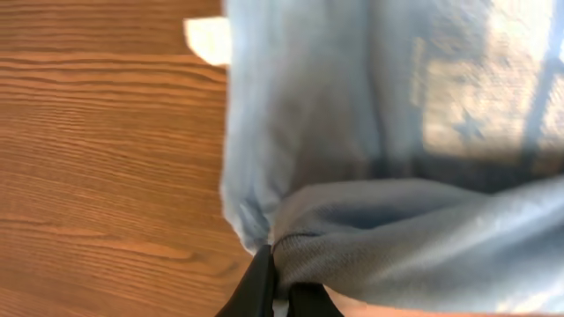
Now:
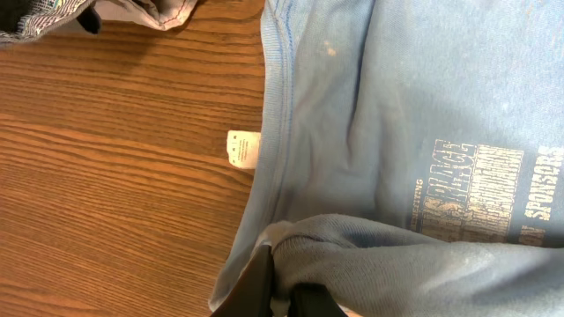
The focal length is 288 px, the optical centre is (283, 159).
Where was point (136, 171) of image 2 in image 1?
[104, 87]
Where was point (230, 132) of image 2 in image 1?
[189, 20]
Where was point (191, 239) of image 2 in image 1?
[175, 153]
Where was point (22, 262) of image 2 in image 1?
[31, 199]
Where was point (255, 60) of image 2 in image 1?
out of view
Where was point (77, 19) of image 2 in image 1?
out of view
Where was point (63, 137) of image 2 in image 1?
[24, 61]
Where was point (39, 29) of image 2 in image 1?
out of view
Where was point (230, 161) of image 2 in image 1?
[197, 56]
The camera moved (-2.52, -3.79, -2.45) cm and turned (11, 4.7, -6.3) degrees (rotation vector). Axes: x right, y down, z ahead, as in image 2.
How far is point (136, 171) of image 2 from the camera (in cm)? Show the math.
In image 1: (104, 87)
Lens distortion: small
With the camera's turn undone = (104, 87) rotated by (-11, -4.7, 6.3) degrees = (83, 121)
Parallax in x = 83 - 136 = -53 px
Pixels from centre = 83 - 283 = -200 px
Depth = (focal length * move right - pixels from centre * move ahead) / parallax = (288 * (-2.52) - (-200) * (-2.45)) / (-53) = (-725.76 - 490) / (-53) = -1215.76 / (-53) = 22.9 cm
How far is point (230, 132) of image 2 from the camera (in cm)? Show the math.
In image 1: (189, 20)
Lens distortion: small
With the camera's turn undone = (189, 20) rotated by (-11, -4.7, 6.3) degrees = (182, 70)
Parallax in y = 70 - 132 = -62 px
Pixels from centre = 70 - 159 = -89 px
Depth = (focal length * move down - pixels from centre * move ahead) / parallax = (288 * (-3.79) - (-89) * (-2.45)) / (-62) = (-1091.52 - 218.05) / (-62) = -1309.57 / (-62) = 21.1 cm
